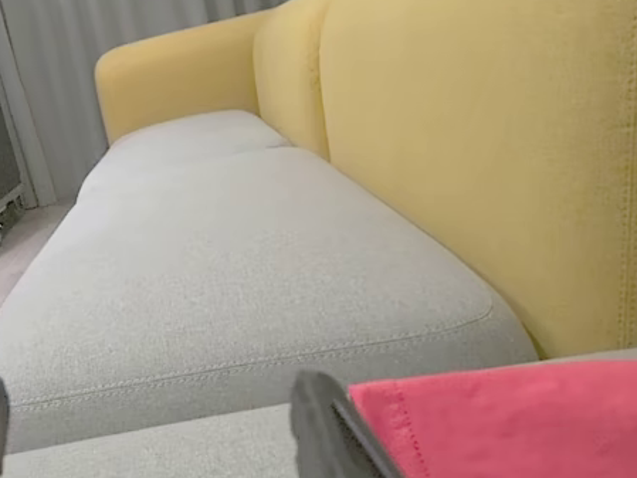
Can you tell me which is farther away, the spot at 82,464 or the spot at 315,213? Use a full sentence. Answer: Of the spot at 82,464 and the spot at 315,213, the one with the larger depth is the spot at 315,213.
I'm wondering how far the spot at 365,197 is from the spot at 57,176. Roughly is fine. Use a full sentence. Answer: From the spot at 57,176 to the spot at 365,197 it is 286 cm.
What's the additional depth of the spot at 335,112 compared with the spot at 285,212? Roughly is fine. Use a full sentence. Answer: The extra depth of the spot at 335,112 over the spot at 285,212 is 54 cm.
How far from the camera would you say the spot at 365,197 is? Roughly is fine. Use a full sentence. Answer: The depth of the spot at 365,197 is 105 cm.
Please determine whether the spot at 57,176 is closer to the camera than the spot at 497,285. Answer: No
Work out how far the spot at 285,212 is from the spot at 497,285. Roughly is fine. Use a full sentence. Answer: Measured point to point, the spot at 285,212 and the spot at 497,285 are 33 cm apart.
